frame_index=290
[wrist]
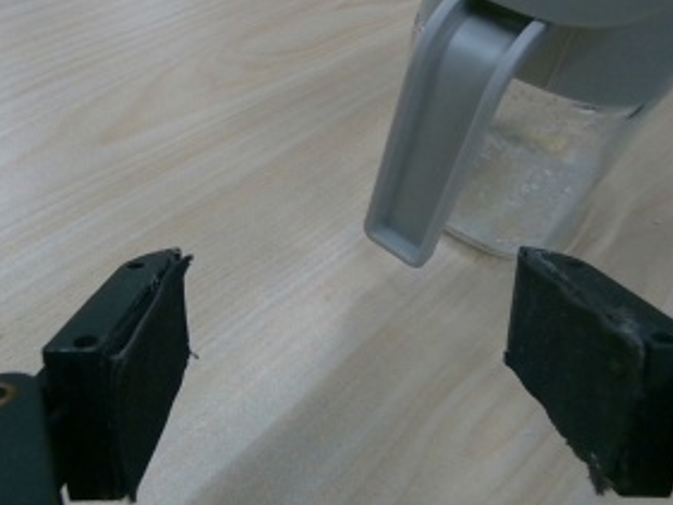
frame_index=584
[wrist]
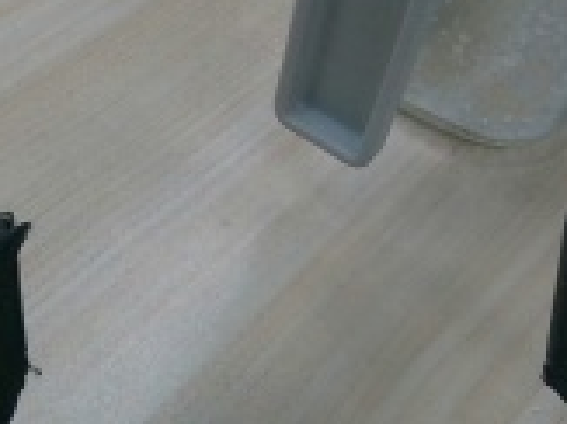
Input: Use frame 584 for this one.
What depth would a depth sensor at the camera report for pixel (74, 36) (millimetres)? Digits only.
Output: 186
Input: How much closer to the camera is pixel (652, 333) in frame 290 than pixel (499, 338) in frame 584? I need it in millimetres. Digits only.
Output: 84
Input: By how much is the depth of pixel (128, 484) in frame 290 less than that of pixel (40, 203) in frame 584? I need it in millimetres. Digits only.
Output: 89
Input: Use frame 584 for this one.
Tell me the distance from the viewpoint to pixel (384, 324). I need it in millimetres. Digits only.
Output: 153
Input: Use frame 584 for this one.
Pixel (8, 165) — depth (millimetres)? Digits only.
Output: 162
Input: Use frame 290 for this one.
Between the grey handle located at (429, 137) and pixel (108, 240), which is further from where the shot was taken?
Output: pixel (108, 240)
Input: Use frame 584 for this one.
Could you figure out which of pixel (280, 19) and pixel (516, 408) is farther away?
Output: pixel (280, 19)
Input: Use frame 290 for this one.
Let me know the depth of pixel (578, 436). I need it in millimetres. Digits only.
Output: 82
